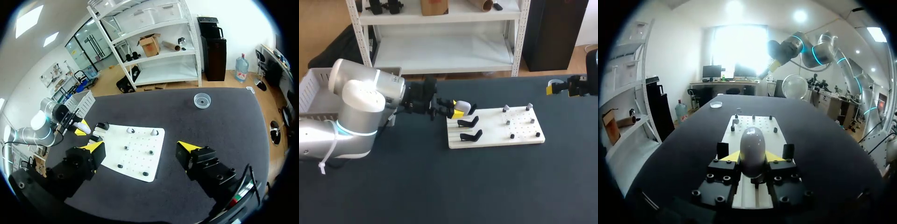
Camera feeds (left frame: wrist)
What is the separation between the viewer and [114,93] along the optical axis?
2.093m

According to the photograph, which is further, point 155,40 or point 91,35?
point 91,35

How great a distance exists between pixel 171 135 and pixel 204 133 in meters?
0.098

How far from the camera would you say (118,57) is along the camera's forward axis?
4.432 feet

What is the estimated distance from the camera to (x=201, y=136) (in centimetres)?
23.0

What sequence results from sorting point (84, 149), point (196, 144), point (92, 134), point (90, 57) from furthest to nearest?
point (90, 57), point (92, 134), point (196, 144), point (84, 149)

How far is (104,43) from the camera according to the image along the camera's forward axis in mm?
2841

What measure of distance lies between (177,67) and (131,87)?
0.930 meters

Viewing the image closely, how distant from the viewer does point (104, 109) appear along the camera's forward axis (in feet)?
1.583

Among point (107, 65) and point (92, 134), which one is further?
point (107, 65)

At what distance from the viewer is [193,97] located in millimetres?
326

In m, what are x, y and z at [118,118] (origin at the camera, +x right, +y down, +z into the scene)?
(-0.102, 0.039, 0.399)

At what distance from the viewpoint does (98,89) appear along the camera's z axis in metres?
2.634

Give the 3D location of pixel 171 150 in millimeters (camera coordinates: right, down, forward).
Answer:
(74, 112, 241)

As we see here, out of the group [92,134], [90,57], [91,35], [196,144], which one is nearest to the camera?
[196,144]

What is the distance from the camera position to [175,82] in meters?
1.597

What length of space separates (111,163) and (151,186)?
0.146 meters

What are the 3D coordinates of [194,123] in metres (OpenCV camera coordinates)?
(0.151, 0.043, 0.264)

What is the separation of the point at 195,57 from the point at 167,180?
1.735 m

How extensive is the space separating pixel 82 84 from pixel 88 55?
1364mm

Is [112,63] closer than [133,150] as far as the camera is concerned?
No

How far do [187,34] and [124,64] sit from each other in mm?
1152

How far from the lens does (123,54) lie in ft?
9.859
